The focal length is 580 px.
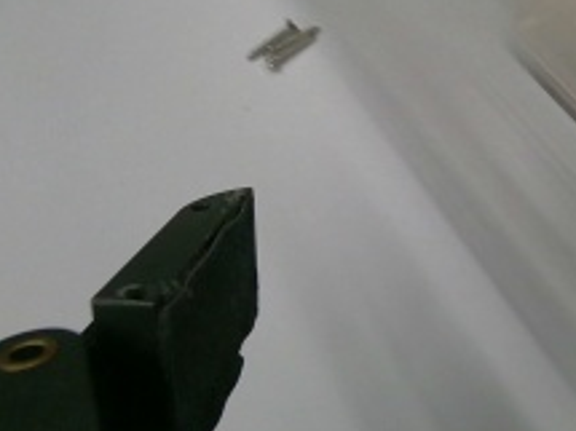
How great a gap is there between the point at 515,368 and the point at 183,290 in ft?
0.43

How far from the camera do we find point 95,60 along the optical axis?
0.26 metres

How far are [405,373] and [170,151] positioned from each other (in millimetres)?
123

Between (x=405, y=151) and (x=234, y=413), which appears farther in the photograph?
(x=405, y=151)

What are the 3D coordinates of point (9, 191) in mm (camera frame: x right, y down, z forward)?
(-104, -10, 241)

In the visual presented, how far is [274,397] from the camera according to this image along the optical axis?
18.3cm

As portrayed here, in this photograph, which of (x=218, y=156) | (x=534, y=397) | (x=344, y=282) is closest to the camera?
(x=534, y=397)

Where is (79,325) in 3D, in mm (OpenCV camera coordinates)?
(-67, 36, 208)

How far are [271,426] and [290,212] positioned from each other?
0.07 m

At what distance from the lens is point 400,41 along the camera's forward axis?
9.22 inches

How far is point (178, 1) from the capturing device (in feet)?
0.89

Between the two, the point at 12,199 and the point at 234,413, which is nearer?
the point at 234,413

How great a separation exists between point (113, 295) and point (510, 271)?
0.14 m

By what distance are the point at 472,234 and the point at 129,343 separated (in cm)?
14.5

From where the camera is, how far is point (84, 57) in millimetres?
266

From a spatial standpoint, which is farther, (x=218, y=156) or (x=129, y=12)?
(x=129, y=12)

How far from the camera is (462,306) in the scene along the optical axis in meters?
0.18

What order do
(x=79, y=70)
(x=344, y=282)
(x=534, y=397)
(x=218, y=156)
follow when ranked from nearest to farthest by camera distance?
(x=534, y=397) → (x=344, y=282) → (x=218, y=156) → (x=79, y=70)

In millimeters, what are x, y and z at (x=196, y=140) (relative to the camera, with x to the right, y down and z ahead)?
(-34, -29, 233)

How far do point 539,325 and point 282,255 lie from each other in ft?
0.29

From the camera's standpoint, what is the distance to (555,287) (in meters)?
0.18

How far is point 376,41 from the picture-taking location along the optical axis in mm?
237

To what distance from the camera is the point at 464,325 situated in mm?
179
